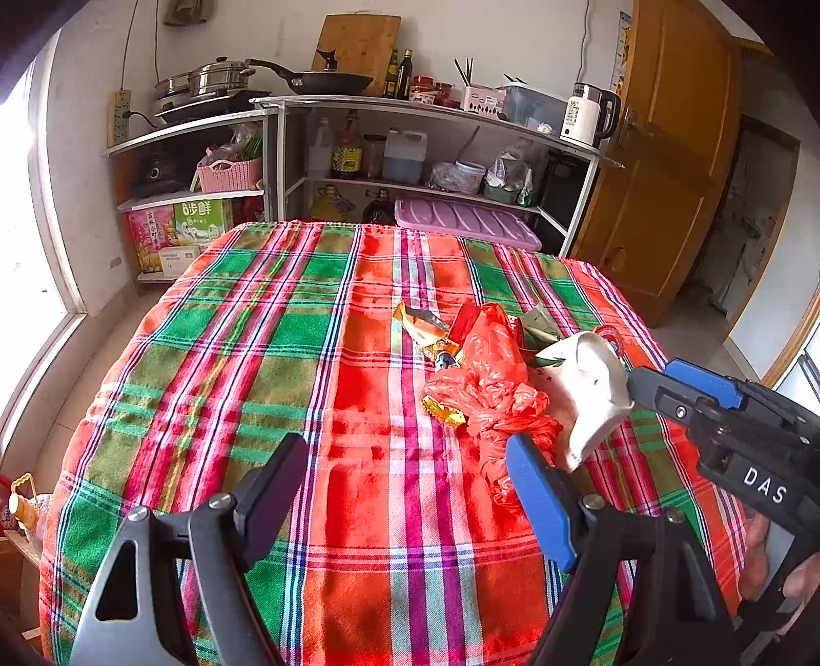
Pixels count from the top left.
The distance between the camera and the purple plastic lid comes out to 1.075 m.
